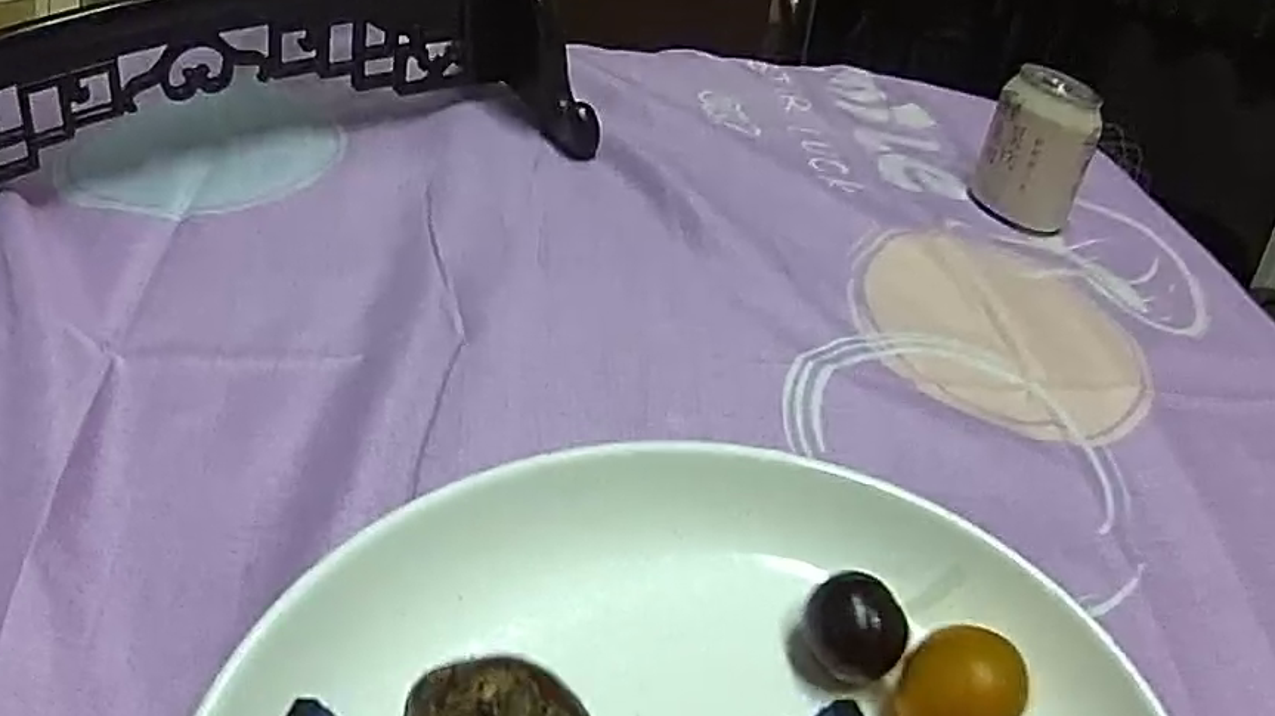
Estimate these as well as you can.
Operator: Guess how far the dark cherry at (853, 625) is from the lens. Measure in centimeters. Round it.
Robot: Estimated at 22 centimeters.
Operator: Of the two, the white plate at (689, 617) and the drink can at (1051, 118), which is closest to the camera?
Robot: The white plate, it seems.
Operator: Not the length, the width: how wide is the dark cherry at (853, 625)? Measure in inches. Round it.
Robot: Probably around 1 inch.
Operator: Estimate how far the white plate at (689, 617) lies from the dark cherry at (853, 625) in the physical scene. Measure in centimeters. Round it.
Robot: Close to 5 centimeters.
